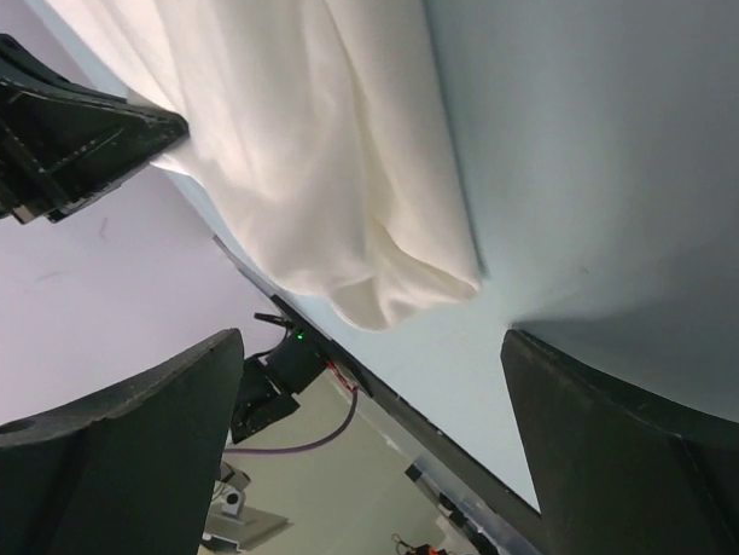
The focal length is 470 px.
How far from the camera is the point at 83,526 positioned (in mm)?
70

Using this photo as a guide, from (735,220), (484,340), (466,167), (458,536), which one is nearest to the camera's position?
(735,220)

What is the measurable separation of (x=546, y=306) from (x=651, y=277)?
1.48 inches

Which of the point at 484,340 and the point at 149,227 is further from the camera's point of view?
the point at 149,227

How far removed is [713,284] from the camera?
82 millimetres

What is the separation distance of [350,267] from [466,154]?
0.053 meters

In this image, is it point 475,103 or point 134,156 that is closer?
point 475,103

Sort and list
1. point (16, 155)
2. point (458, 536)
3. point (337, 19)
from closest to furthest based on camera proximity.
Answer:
point (337, 19) < point (16, 155) < point (458, 536)

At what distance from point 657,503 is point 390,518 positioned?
5.438 feet

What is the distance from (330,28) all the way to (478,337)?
0.125 m

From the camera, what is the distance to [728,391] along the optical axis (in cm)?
9.6

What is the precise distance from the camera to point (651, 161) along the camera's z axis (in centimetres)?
7.5

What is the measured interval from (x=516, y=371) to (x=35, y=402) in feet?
2.646

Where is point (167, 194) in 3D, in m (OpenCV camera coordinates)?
(-0.313, -0.129, 0.728)

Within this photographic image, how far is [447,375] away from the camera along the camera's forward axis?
26.6cm

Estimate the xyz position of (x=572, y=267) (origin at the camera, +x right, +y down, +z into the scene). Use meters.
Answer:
(0.047, -0.002, 0.109)

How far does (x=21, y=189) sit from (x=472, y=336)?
0.260 metres

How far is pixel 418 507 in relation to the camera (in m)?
1.568

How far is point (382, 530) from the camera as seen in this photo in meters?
1.532

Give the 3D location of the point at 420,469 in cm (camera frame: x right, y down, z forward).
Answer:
(9.4, 35.6, 87.7)

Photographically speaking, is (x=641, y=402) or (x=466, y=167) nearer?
(x=641, y=402)

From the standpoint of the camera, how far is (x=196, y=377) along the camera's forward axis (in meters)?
0.109

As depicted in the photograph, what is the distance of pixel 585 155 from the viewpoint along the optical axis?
0.276 feet
